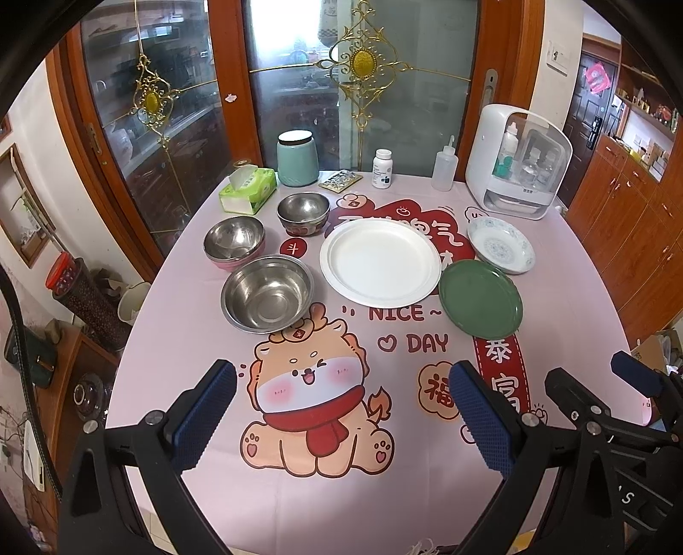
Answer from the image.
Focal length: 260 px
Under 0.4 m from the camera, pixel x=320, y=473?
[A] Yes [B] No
A
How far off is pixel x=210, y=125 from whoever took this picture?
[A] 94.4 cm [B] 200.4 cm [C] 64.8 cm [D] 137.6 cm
C
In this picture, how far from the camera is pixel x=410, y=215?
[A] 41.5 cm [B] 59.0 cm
B
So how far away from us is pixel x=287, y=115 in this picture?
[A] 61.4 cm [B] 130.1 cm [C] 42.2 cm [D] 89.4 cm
A
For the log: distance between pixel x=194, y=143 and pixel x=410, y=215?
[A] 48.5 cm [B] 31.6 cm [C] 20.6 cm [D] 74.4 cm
D
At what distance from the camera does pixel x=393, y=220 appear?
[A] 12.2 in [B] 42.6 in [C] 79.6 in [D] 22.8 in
D
